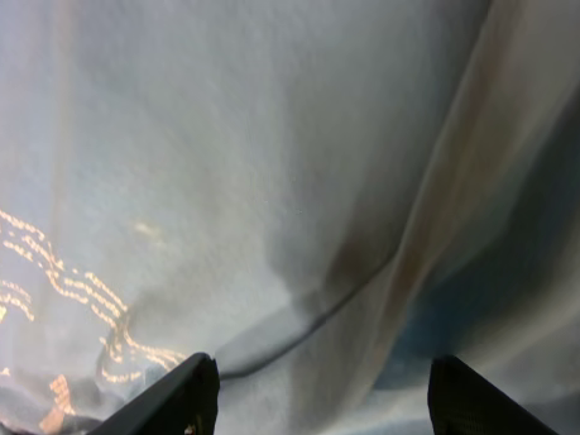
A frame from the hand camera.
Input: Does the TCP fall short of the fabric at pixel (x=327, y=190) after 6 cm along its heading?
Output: No
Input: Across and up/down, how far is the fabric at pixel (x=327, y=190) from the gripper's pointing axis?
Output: Right 0.1 cm, up 3.5 cm
